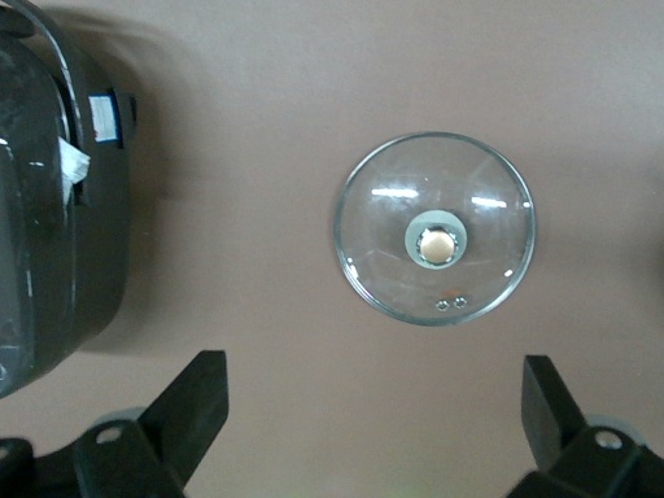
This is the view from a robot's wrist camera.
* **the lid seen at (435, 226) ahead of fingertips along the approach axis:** 40.4 cm.
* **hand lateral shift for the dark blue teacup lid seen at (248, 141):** Not in this picture.
